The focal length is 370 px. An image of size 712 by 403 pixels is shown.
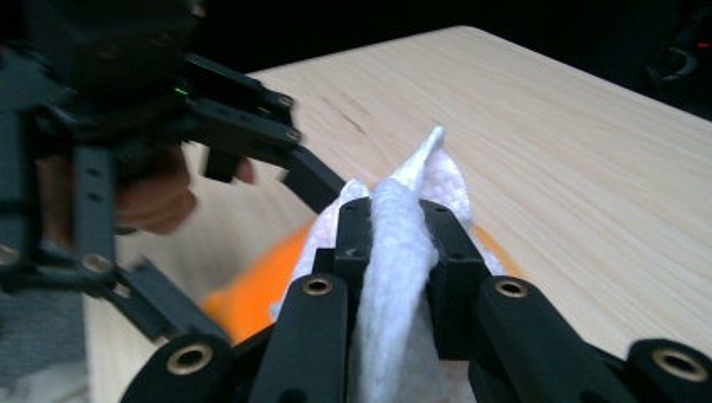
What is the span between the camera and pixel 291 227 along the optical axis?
0.287m

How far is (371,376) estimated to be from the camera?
63mm

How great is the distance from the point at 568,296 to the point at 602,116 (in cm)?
26.5

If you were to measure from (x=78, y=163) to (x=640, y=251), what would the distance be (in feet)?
1.115

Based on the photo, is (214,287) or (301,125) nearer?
(214,287)

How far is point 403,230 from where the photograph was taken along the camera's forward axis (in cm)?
8.3

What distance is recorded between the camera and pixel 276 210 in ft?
0.986

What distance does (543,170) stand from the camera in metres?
0.336

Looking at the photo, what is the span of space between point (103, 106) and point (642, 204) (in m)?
0.375

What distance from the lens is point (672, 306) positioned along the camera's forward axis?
0.763 ft

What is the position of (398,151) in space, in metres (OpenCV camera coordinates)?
(0.042, -0.048, 0.357)

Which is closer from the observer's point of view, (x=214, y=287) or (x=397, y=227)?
(x=397, y=227)

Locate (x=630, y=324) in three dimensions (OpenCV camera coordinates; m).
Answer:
(0.170, 0.077, 0.224)

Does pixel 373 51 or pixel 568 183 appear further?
pixel 373 51

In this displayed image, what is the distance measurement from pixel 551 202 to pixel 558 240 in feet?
0.145

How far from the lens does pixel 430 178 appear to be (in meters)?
0.131

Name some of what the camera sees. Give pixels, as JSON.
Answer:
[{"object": "wipe", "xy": [420, 180]}, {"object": "orange plush", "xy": [244, 303]}]

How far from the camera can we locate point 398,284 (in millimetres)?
72
